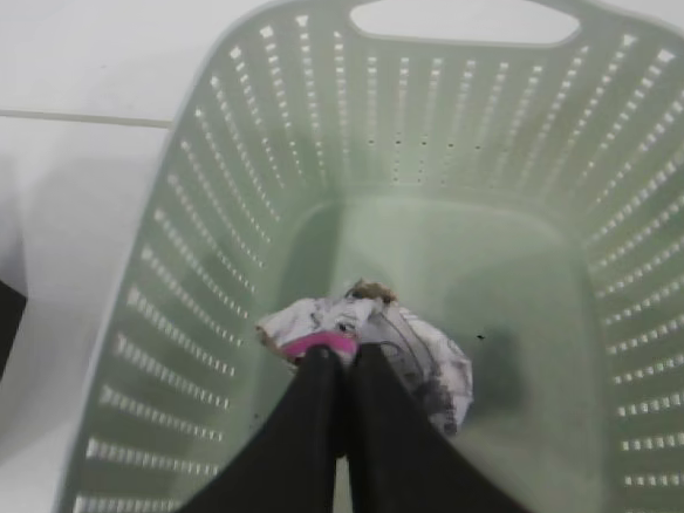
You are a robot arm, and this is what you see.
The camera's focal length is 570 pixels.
distance camera to the spot at column 136, row 259: 137 millimeters
nearer to lens (the spot at column 84, row 240 / the spot at column 498, row 132): the spot at column 498, row 132
camera range to the spot at column 655, row 206: 183 millimeters
the spot at column 494, row 95 distance from lens: 194 millimeters
distance from camera to the spot at column 554, row 458: 195 millimeters
the spot at column 84, row 240 → the spot at column 554, row 458 length: 198 millimeters
